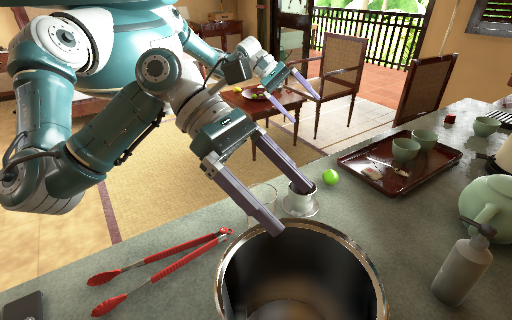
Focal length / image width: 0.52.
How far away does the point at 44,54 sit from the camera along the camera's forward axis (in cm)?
41.2

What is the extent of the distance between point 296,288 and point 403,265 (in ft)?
0.77

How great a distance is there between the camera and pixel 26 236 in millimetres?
1770

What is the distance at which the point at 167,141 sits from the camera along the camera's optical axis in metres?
2.81

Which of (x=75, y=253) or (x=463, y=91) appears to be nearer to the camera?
(x=75, y=253)

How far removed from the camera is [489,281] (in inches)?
19.79

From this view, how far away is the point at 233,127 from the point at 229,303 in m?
0.23

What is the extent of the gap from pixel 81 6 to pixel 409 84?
1.99m

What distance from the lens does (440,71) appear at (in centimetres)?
200.4

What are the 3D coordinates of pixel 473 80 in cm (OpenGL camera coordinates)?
(204.8, 74.9, -255.3)

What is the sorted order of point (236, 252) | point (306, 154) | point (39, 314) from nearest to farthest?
point (236, 252) < point (39, 314) < point (306, 154)

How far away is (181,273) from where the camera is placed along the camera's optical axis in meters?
0.52

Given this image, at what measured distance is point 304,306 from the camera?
18.27 inches

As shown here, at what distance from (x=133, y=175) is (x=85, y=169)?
84.73 inches

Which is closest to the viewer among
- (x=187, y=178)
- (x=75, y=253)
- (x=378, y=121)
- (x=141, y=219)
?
(x=75, y=253)

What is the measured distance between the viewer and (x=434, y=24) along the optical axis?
268.0 centimetres

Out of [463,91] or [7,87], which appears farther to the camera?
[7,87]

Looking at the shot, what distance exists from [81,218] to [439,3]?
3.60m

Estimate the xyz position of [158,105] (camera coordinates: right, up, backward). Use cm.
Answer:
(-12.6, 7.0, -35.0)

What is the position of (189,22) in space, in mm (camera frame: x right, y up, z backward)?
(-1244, 2571, -5070)

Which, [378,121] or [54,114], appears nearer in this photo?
[54,114]

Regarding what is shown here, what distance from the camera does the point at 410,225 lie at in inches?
24.41

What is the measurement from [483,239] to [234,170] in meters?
2.03
